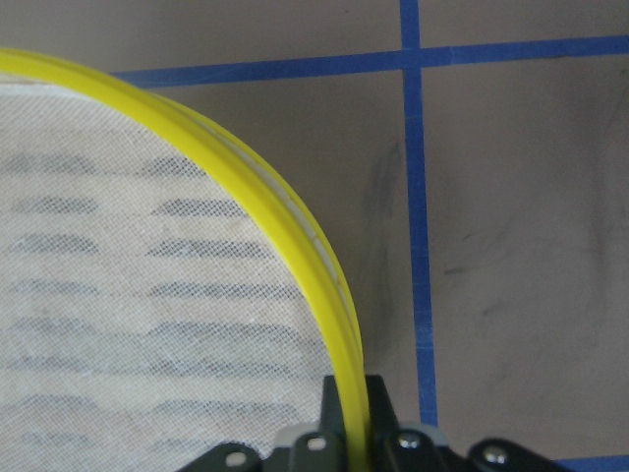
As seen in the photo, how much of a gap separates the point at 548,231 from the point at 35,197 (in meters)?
0.253

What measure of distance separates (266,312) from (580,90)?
206 millimetres

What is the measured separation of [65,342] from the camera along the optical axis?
0.206 m

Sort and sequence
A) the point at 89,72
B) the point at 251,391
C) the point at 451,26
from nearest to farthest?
1. the point at 89,72
2. the point at 251,391
3. the point at 451,26

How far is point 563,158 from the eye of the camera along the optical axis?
249 millimetres

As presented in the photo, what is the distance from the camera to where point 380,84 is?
24.8 cm

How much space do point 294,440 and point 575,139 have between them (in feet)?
0.731

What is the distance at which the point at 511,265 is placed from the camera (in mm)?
254

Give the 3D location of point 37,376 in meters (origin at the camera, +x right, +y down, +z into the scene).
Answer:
(-0.130, 0.066, 0.208)

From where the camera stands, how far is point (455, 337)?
0.257m

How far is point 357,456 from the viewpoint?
12.9 centimetres

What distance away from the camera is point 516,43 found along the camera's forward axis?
245 millimetres

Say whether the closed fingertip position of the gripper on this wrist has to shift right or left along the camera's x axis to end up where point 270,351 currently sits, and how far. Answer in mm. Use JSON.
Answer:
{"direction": "left", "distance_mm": 32}

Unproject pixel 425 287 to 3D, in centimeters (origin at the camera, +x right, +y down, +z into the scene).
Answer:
(5.9, 3.1, 25.5)

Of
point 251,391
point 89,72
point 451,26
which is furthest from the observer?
point 451,26

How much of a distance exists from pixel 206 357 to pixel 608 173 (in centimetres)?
23.2

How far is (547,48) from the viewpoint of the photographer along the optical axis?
245mm

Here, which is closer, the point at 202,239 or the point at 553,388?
the point at 202,239

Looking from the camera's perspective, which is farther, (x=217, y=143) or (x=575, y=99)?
(x=575, y=99)

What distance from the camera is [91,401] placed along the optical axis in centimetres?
20.8

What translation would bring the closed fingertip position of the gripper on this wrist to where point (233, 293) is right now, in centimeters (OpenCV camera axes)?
(-4.8, -3.4, 3.7)

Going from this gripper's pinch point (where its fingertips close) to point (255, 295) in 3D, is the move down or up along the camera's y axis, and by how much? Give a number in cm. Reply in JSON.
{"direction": "up", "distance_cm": 3.3}

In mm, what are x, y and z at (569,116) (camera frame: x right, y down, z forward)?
(136, -64, 248)

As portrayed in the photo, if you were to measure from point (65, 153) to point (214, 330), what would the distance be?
9.4cm

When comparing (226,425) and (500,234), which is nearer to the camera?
(226,425)

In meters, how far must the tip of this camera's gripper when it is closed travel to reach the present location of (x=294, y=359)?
0.037

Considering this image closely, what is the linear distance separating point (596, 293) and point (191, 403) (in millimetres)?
222
